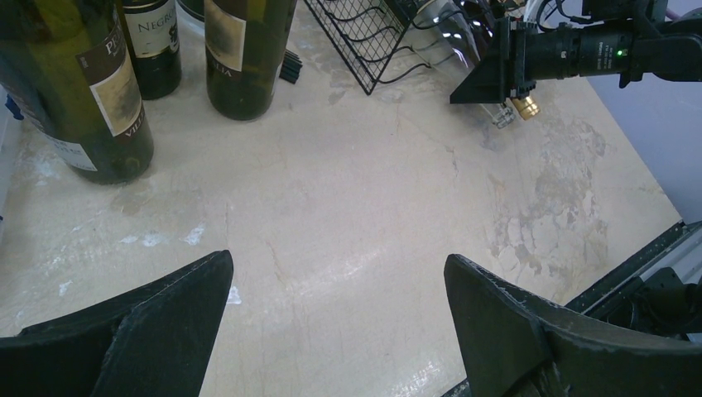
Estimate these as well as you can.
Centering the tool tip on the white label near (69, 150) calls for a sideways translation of 0.211 m to the left.
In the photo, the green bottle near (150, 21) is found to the left of the gripper.
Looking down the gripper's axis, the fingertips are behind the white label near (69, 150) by 0.126 m.
